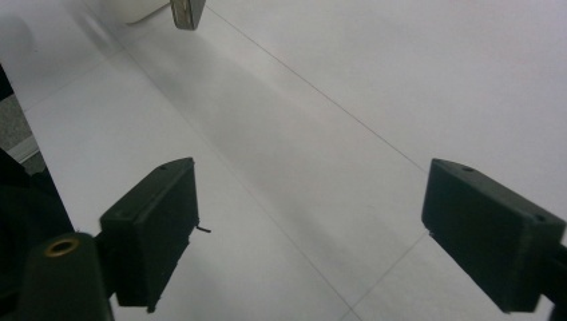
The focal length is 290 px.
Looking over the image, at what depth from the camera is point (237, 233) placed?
0.187 m

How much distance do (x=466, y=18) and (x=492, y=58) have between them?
48 millimetres

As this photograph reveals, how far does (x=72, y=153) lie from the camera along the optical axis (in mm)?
236

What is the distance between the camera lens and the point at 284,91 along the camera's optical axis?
0.234 meters

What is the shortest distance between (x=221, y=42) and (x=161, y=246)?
23.9cm

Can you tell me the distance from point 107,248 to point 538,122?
0.812 ft

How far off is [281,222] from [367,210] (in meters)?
0.054

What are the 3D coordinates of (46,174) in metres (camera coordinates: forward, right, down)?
(0.324, -0.266, 0.016)

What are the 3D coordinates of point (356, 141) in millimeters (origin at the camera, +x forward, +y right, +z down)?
(204, 51, -13)

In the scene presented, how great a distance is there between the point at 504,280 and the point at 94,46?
1.204 feet

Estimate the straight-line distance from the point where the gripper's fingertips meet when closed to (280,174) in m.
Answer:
0.089

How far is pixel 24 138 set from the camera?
1.168 metres

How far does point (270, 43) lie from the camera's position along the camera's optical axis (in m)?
0.261

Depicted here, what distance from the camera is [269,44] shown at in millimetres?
261

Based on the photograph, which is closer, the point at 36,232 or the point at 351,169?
the point at 351,169

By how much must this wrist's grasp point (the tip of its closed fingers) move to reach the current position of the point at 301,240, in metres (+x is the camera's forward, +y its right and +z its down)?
(0.066, 0.003, 0.043)

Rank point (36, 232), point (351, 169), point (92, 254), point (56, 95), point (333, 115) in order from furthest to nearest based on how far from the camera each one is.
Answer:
point (56, 95)
point (36, 232)
point (333, 115)
point (351, 169)
point (92, 254)

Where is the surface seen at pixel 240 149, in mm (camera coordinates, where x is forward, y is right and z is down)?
(215, -32, -8)

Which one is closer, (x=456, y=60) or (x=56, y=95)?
(x=456, y=60)

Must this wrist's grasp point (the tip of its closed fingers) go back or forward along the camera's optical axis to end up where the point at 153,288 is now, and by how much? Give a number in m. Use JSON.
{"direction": "back", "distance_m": 0.042}

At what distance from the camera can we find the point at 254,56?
0.842 feet

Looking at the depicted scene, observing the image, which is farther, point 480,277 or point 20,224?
point 20,224

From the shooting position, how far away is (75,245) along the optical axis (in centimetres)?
6.4

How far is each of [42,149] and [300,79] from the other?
22.4 centimetres

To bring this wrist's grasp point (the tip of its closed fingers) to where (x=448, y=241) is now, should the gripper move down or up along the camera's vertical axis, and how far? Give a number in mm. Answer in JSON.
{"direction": "down", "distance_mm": 19}

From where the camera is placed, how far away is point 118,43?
0.962ft

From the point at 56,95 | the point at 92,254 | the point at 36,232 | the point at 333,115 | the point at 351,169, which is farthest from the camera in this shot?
the point at 56,95
